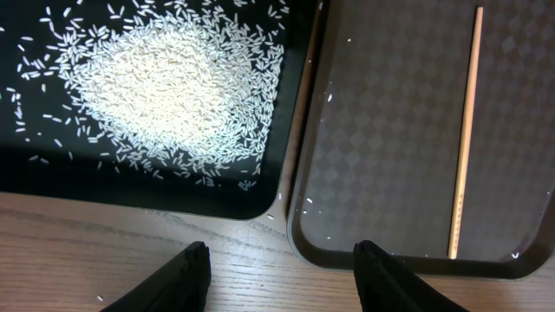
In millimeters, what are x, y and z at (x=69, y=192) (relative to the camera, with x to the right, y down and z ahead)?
(-145, 25, 193)

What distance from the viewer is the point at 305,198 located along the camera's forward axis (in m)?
0.25

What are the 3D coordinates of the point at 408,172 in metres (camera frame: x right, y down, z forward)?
(0.122, 0.015, 0.264)

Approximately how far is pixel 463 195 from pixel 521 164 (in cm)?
6.9

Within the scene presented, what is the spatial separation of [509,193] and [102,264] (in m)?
0.40

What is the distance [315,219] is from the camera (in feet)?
0.85

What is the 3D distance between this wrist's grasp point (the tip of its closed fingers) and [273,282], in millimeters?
196

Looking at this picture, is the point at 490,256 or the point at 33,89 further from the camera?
the point at 490,256

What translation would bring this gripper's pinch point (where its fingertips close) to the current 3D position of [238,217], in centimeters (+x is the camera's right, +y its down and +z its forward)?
(-2.9, 1.1, 11.2)

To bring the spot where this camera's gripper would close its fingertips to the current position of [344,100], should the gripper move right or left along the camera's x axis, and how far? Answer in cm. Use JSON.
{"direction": "right", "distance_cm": 5.6}

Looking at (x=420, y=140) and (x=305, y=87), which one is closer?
(x=305, y=87)

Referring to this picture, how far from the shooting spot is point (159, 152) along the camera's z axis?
0.23m

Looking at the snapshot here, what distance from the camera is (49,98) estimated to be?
0.669 ft

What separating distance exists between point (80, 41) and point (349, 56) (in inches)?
7.95

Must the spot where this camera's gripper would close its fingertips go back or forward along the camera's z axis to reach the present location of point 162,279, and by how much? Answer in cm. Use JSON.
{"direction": "back", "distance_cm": 3.0}

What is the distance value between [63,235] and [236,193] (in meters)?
0.14

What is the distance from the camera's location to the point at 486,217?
29.1 centimetres

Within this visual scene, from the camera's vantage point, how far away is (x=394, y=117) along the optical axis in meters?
0.25

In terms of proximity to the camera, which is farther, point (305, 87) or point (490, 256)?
point (490, 256)

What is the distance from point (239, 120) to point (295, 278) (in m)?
0.16

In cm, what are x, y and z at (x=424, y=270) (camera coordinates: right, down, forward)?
(14.7, 11.6, 28.4)

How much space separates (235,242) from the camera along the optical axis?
254 millimetres

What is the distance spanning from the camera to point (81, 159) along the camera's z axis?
0.22 m

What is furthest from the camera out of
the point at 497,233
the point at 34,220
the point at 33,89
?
the point at 497,233

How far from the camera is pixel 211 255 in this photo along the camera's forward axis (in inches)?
9.99

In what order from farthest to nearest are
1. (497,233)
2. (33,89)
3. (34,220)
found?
(497,233) > (34,220) > (33,89)

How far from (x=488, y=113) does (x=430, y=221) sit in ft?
0.38
